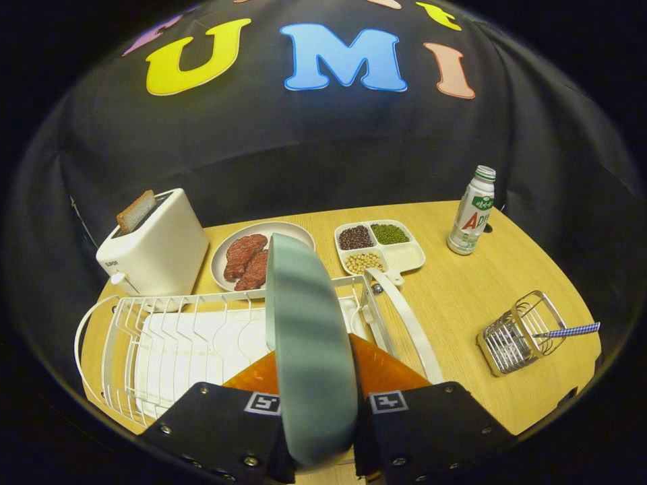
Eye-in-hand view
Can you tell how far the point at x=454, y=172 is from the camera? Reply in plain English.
The point at x=454, y=172 has a depth from the camera of 0.665 m.

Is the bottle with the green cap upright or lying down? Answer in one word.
Upright

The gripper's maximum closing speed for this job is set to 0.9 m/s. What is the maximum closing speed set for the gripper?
The gripper's maximum closing speed is set to 0.9 m/s.

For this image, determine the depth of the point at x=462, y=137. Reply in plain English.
Looking through the camera, the point at x=462, y=137 is about 0.577 m away.

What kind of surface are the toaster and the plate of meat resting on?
A light wooden tabletop

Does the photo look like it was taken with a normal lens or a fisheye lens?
A fisheye lens

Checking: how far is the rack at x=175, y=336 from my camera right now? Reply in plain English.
From where the picture was taken, the rack at x=175, y=336 is about 0.248 m away.

